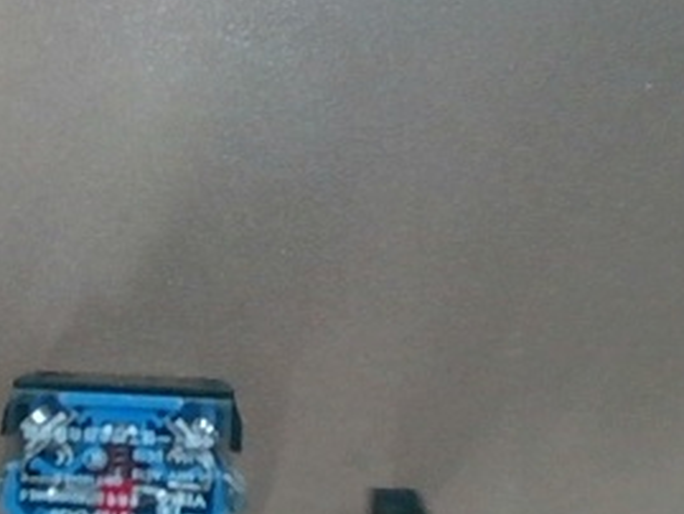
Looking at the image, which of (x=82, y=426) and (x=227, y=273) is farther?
(x=227, y=273)

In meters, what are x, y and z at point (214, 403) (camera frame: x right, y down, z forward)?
(-0.019, 0.021, 0.148)

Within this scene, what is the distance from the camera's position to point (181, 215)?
0.562 ft

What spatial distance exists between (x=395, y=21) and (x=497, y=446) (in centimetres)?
7.7

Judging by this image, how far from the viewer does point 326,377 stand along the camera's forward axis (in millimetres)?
176

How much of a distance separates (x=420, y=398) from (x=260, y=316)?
0.103 ft

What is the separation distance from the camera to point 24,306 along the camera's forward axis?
0.166m

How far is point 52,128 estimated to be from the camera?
0.167 meters

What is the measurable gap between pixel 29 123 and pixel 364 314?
68 millimetres

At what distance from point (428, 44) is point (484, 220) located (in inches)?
1.30

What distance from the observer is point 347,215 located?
0.177 m

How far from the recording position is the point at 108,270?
0.169 meters

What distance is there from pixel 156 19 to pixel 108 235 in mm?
40

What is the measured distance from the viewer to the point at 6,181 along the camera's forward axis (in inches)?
6.50

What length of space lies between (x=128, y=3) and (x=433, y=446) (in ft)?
0.310

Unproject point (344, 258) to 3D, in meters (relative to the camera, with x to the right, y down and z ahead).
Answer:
(0.000, 0.000, 0.177)

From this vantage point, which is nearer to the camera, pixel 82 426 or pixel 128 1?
pixel 82 426

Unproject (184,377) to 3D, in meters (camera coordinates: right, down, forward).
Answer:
(-0.027, 0.021, 0.171)

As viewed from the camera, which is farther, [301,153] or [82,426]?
[301,153]

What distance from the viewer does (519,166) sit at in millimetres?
183

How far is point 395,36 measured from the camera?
0.179 metres
